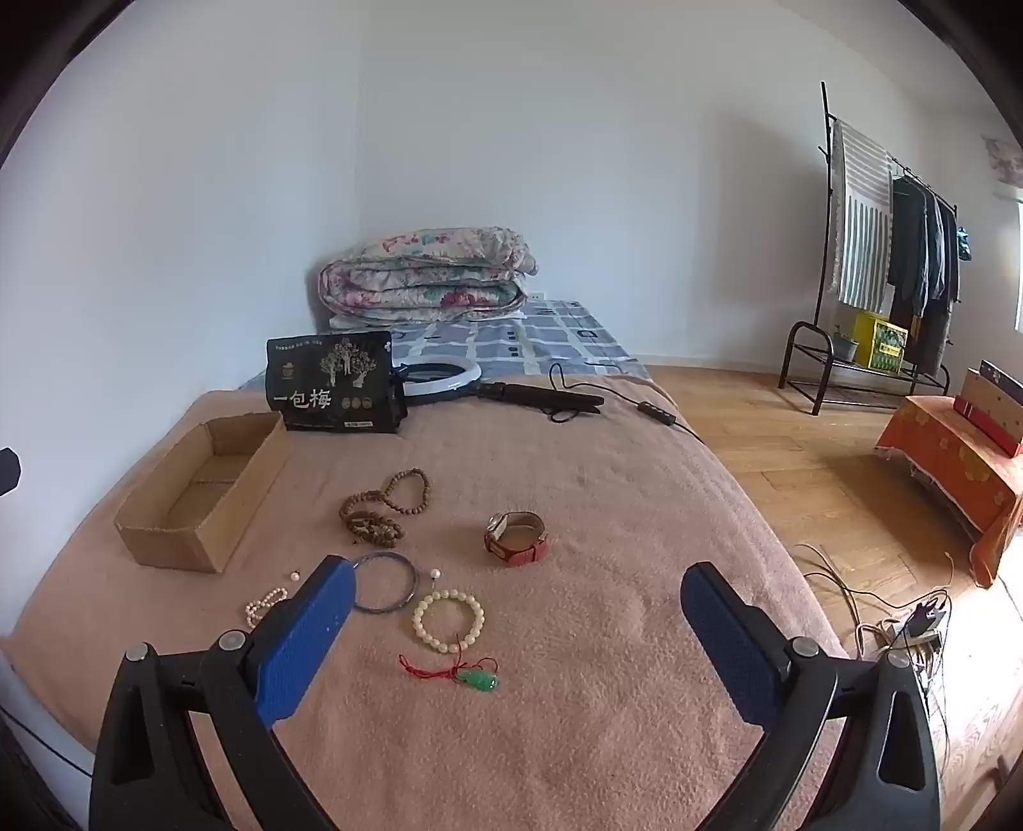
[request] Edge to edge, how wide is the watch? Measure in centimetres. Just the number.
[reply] 6.0
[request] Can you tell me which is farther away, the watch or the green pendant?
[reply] watch
